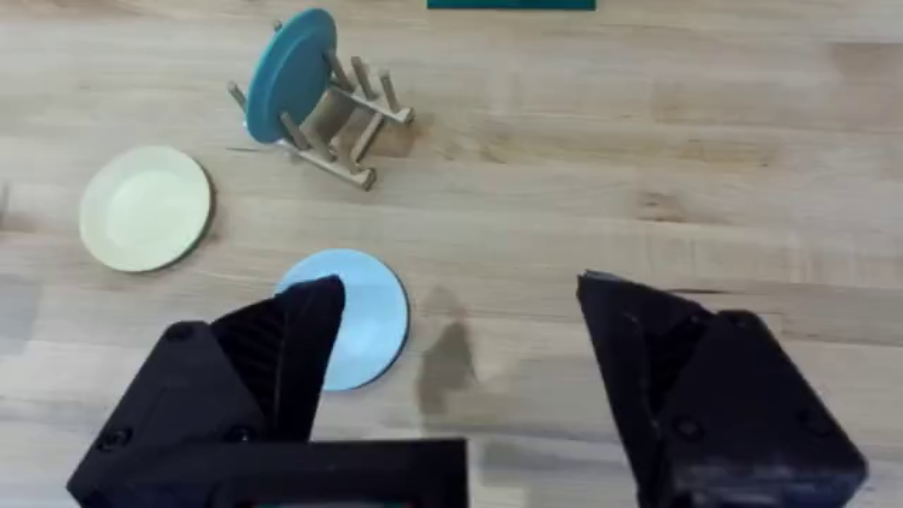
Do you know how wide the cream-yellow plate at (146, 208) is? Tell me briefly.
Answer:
11.7 cm or so.
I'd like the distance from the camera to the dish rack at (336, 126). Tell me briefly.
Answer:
Close to 46.9 cm.
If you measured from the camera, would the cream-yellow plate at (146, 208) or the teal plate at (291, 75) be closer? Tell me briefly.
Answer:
That's the teal plate.
